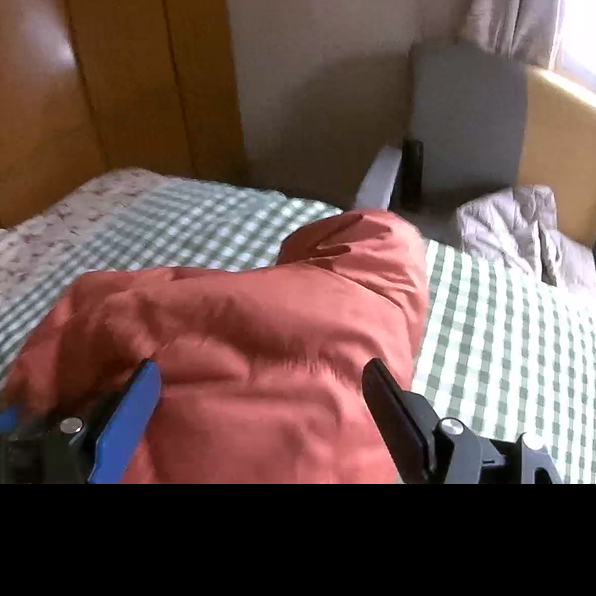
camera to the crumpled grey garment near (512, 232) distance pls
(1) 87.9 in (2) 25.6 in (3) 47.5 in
(2)
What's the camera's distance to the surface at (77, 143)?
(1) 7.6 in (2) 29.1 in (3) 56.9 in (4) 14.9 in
(2)
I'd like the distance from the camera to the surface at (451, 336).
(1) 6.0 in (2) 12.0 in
(2)
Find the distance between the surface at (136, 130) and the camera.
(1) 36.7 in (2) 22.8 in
(1)
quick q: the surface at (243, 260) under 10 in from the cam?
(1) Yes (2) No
(2)
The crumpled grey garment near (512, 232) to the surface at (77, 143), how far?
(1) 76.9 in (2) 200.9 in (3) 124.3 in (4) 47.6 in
(4)
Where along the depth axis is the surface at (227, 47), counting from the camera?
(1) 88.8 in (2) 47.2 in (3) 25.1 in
(2)
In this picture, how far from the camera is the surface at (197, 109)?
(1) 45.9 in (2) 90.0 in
(1)
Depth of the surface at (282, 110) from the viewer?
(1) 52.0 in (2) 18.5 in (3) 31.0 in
(1)
